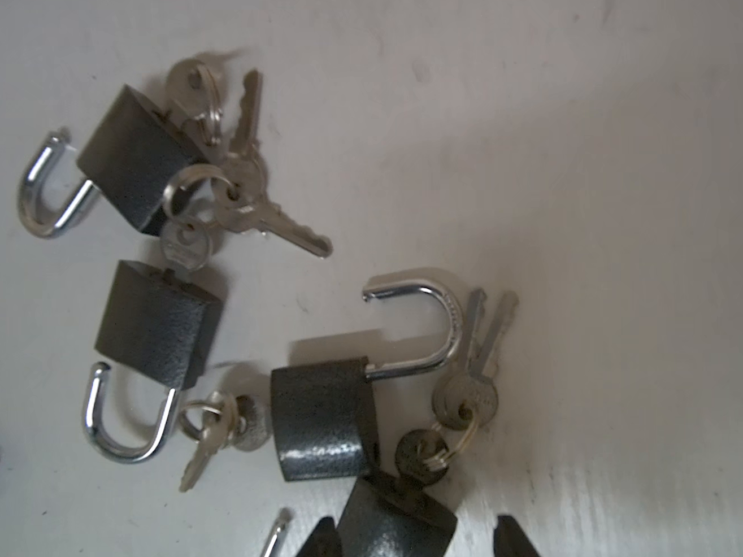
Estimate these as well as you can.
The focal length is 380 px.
Is pulling the key at (466, 395) to the left in the photo a way to move it away from the dark padlock at (161, 314)? Format: JSON

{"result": "no"}

To decrease the gap between the key at (466, 395) and the black padlock at (134, 152) by moving only the key at (466, 395), do I sweep it right or left in the image? Format: JSON

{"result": "left"}

If this photo were printed as a transparency, would the black padlock at (134, 152) appear on the left or right when viewed face-up? Format: JSON

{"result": "left"}

Which way, left or right, is the correct direction to pan the camera to centre the dark padlock at (161, 314)? Format: JSON

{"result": "left"}

Scanning this photo from bottom to top, which do you reach first, the key at (466, 395) or the black padlock at (134, 152)? Format: JSON

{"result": "the key"}

